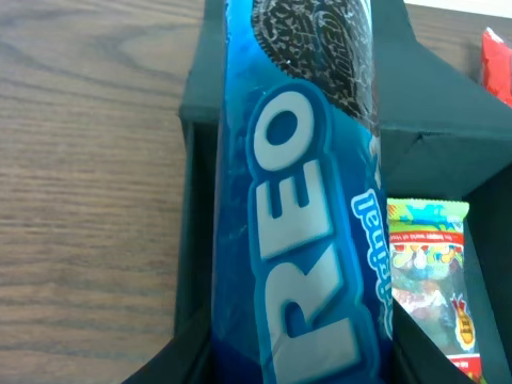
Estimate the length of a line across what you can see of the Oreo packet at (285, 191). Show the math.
True span: about 3.5 cm
Edges: (216, 191), (383, 191)
Span in pixels = 383 - 216 = 167 px
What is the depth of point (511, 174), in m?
0.214
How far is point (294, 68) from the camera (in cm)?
7.2
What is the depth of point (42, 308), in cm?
18.2
